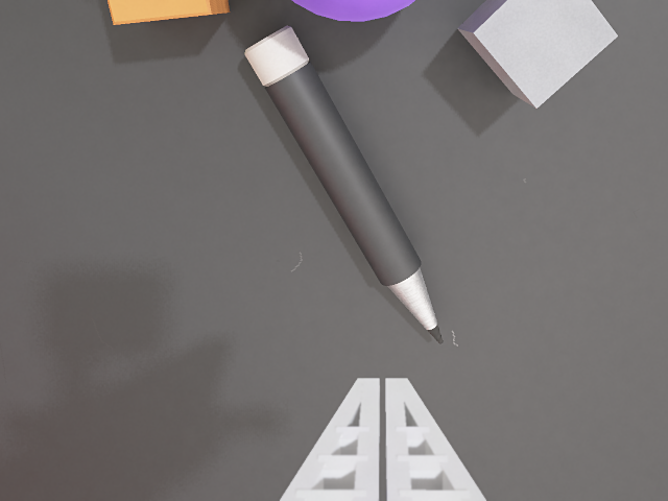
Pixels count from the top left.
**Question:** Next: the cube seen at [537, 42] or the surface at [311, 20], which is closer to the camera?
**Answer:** The cube seen at [537, 42]

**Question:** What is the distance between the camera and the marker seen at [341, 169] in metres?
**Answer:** About 0.217 metres

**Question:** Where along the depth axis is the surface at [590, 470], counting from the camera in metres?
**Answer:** About 0.291 metres

